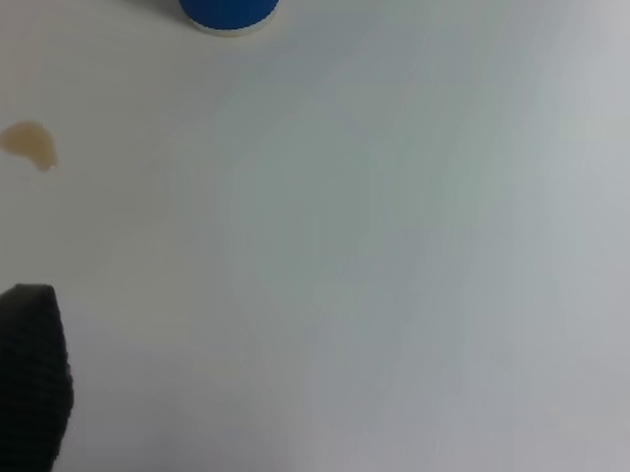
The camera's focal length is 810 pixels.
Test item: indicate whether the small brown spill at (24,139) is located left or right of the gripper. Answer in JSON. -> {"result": "left"}
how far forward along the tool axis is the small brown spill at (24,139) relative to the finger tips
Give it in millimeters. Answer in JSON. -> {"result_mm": 285}
